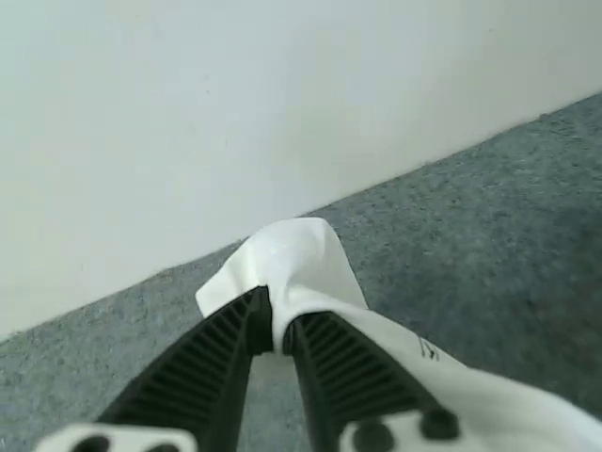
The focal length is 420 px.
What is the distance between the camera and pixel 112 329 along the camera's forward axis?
17.86 inches

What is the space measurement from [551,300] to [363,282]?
160mm

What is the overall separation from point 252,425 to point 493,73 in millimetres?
403

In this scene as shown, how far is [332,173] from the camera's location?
1.496ft

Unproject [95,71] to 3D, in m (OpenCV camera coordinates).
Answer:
(-0.152, -0.116, 0.317)

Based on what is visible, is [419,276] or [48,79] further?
[419,276]

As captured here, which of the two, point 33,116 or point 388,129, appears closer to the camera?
point 33,116

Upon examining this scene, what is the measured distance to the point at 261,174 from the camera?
430 millimetres

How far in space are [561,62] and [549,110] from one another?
0.192 feet

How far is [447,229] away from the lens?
0.42 metres

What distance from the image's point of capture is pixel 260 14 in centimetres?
32.4

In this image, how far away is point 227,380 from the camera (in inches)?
3.72

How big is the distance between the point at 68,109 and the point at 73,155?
0.04 metres

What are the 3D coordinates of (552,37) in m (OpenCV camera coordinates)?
(0.249, -0.187, 0.417)

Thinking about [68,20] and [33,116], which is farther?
[33,116]

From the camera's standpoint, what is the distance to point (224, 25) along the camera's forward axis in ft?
1.06

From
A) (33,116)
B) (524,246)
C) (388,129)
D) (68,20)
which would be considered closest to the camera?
(68,20)

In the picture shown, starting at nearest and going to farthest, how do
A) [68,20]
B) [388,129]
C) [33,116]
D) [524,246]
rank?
[68,20]
[33,116]
[524,246]
[388,129]

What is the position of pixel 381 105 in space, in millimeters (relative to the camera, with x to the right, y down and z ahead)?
(80, -118, 415)

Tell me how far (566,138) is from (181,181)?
1.330 ft

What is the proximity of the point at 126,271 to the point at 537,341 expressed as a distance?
1.328 ft

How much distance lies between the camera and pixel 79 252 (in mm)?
432

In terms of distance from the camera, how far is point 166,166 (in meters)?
0.39
